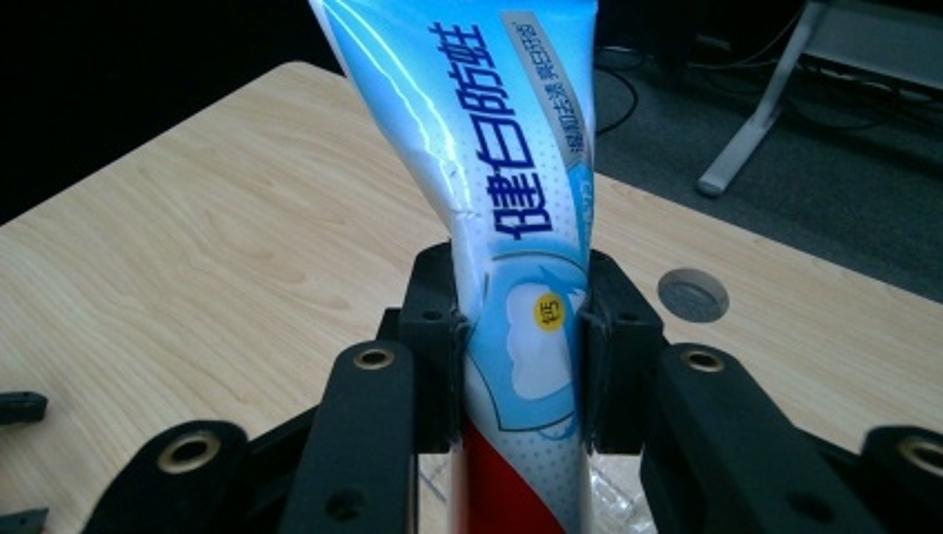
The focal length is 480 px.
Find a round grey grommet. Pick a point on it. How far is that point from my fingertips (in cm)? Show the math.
Where the fingertips would meet: pixel (508, 304), depth ≈ 11.2 cm
Round grey grommet: pixel (692, 297), depth ≈ 35.3 cm
Ahead = object depth − fingertip depth = 35.3 − 11.2 = 24.1 cm
Right of the fingertips ≈ 15.5 cm
Down from the fingertips ≈ 1.3 cm
Total distance = √(ahead² + right² + down²) = √(24.1² + 15.5² + 1.3²) = 28.7 cm
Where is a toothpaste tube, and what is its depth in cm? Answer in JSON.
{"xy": [523, 254], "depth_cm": 8.6}
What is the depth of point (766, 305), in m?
0.342
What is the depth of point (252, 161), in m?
0.484
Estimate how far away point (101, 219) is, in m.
0.445
